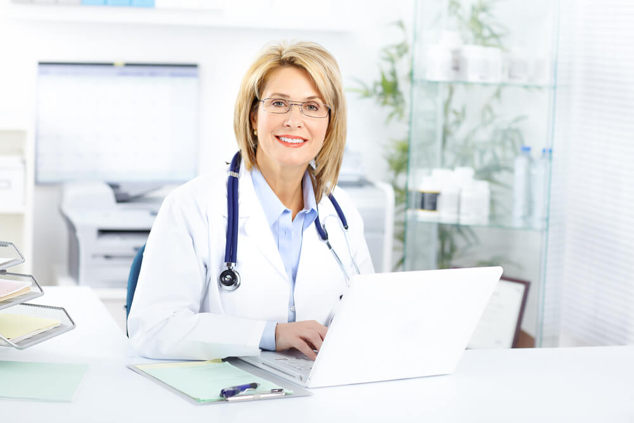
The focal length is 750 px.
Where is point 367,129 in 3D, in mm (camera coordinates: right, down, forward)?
(269, -436, 4020)

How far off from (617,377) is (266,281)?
2.61 feet

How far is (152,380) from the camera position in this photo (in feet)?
4.67

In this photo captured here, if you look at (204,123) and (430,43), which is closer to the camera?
(430,43)

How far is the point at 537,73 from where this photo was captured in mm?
3117

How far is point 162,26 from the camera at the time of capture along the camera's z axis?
3.76 metres

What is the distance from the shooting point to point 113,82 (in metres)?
3.73

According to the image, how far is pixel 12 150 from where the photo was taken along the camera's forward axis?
11.3ft

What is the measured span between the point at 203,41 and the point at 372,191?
1.17 metres

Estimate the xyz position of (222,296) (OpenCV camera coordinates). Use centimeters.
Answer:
(-22, 20, 174)

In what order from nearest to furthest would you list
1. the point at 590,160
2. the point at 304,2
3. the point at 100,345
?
the point at 100,345
the point at 590,160
the point at 304,2

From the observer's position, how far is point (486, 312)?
10.8ft

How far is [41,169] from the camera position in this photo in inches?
145

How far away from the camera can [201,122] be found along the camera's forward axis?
3.86 metres

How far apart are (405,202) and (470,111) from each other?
56 cm

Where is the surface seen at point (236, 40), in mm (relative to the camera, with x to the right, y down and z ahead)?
(-410, -871, 3850)

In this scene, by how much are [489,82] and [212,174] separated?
1703mm

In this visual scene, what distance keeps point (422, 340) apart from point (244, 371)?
359 mm

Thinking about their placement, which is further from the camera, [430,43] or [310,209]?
[430,43]

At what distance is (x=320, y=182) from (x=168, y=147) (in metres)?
1.97

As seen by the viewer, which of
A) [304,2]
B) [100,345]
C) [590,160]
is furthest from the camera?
[304,2]

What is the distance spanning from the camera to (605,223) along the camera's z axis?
2977mm

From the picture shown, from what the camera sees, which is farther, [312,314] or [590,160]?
[590,160]
